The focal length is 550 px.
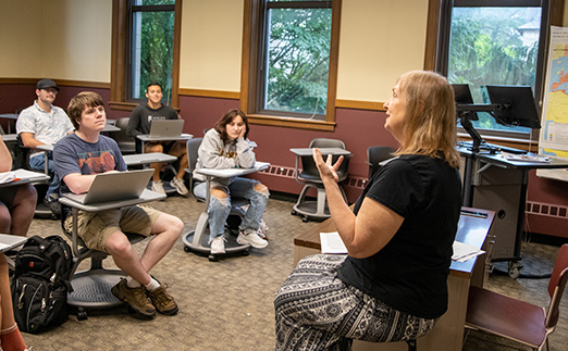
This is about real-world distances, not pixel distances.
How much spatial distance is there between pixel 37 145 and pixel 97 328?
8.31 feet

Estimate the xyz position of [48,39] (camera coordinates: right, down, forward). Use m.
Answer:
(-3.47, -2.00, 8.15)

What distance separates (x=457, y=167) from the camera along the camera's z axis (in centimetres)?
185

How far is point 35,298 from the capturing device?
283cm

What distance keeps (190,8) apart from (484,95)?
3.67 meters

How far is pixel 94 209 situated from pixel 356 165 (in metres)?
3.70

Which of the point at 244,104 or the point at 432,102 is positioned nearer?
the point at 432,102

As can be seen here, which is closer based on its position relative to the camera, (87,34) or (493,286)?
(493,286)

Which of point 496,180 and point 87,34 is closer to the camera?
point 496,180

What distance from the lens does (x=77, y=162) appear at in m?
3.07

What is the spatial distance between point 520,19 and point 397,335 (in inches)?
175

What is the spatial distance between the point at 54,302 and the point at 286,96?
4201mm

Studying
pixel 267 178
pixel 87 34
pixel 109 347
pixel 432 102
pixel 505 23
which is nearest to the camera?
pixel 432 102

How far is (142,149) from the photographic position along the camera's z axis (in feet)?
19.5

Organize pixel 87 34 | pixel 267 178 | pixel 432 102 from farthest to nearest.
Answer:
pixel 87 34
pixel 267 178
pixel 432 102

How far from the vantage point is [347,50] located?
5922mm

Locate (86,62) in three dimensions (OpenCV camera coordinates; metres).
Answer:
(-2.80, -1.61, 7.86)

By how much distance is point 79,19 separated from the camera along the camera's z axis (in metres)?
7.85

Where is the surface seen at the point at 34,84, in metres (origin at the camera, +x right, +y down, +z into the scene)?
(-3.65, -1.34, 8.11)

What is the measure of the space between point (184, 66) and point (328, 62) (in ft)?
6.29

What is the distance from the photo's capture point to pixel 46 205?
514 centimetres

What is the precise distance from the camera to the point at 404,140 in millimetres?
1846

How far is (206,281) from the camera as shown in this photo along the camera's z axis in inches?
146
